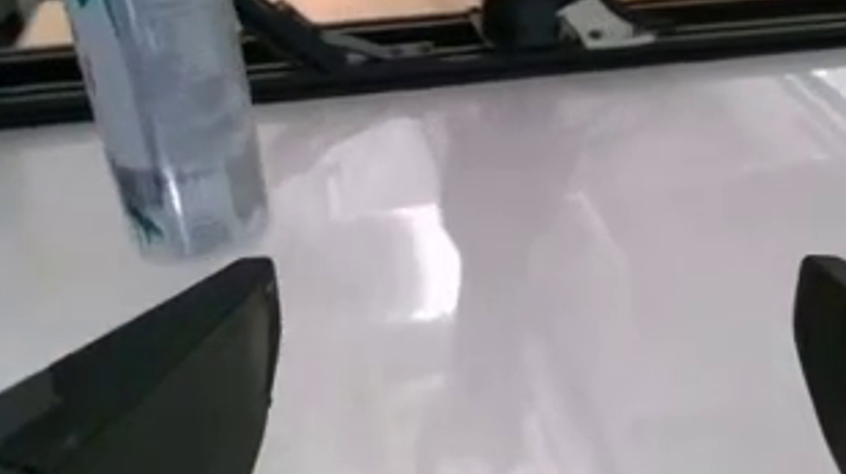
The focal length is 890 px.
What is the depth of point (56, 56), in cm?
58.5
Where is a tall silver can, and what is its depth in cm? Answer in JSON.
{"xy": [154, 47], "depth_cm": 32.4}
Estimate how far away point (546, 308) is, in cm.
42.7
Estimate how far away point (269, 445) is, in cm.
35.8
